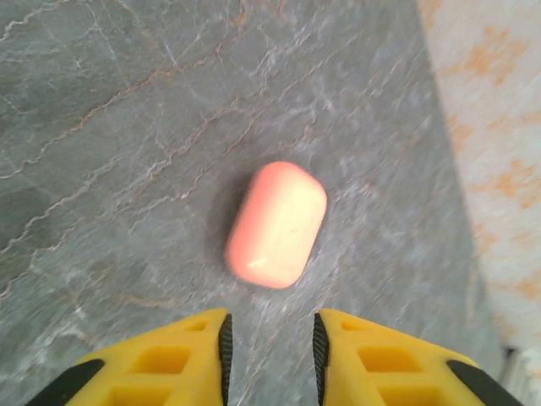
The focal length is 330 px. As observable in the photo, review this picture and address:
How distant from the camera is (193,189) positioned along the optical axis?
0.153m

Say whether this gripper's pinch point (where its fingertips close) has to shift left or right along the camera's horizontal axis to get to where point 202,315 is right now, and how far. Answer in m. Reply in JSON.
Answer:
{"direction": "left", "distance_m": 0.019}

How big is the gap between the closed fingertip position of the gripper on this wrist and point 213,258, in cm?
7.0

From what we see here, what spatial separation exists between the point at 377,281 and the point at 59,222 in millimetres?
203

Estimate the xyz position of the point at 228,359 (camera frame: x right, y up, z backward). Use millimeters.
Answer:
(-12, -42, -86)

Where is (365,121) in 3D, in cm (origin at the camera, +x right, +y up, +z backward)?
(6.7, 5.8, -24.2)

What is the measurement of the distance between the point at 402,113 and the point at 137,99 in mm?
218

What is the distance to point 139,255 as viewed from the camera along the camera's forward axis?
5.33 inches

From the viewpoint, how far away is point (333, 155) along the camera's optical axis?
0.216 meters

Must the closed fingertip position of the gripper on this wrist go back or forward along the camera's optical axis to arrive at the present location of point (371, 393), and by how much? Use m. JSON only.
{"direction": "back", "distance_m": 0.039}

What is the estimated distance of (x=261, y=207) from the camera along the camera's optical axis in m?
0.147

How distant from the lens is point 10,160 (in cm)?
11.0

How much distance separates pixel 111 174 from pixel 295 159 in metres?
0.101

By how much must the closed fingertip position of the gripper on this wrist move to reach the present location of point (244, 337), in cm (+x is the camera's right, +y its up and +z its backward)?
(-1.5, -3.4, -7.3)

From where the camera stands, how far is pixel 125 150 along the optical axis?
5.28 inches

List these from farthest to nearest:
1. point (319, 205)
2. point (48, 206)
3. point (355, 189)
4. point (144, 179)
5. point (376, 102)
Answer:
point (376, 102) > point (355, 189) > point (319, 205) > point (144, 179) > point (48, 206)

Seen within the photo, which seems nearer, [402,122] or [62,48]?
[62,48]

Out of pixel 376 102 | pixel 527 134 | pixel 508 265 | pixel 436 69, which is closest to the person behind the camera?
pixel 376 102

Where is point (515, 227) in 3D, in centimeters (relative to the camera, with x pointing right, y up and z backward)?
(28.4, -3.3, -38.5)

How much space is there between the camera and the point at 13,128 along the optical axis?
11.1cm

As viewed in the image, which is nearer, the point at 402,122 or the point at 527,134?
the point at 402,122

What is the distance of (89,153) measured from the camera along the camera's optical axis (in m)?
0.126

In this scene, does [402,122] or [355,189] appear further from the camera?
[402,122]

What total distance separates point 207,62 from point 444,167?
25.8cm

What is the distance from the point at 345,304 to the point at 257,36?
17.2cm

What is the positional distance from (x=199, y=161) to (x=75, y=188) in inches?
2.07

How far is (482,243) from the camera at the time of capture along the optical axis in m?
0.418
